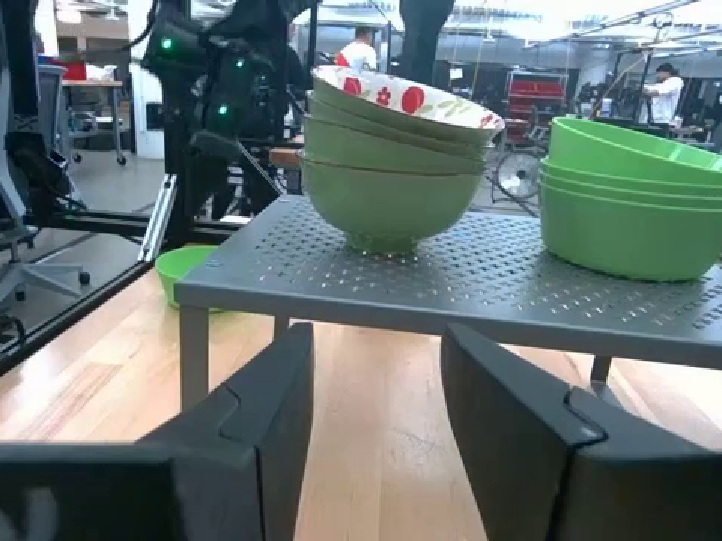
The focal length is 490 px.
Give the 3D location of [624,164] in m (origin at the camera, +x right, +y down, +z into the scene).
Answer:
(0.153, -0.062, 0.295)

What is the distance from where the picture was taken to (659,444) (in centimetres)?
5.9

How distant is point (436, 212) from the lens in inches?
11.70

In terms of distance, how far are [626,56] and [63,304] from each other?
350.0cm

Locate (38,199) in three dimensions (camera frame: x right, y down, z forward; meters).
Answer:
(-0.595, -0.132, 0.858)

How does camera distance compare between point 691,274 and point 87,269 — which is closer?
point 691,274

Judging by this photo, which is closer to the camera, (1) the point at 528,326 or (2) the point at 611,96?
(1) the point at 528,326

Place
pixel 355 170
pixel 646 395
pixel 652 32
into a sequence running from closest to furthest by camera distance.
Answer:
pixel 355 170
pixel 646 395
pixel 652 32

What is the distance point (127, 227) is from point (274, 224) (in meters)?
0.587

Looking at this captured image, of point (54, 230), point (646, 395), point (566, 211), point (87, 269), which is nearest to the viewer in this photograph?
point (566, 211)

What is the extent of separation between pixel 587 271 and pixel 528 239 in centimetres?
7.1

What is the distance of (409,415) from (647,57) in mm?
3493

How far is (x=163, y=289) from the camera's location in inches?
25.16

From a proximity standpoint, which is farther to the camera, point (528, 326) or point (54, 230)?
point (54, 230)

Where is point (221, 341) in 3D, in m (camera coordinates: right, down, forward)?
(-0.150, 0.076, 0.515)

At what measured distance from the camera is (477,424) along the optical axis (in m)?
0.085

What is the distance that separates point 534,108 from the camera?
3.199 meters

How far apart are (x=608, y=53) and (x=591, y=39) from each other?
13.5cm

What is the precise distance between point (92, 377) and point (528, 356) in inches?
17.29

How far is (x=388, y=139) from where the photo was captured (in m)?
0.272

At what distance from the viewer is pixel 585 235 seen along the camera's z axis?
31.6 cm

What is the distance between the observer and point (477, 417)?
0.277 feet

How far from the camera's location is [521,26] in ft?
10.011
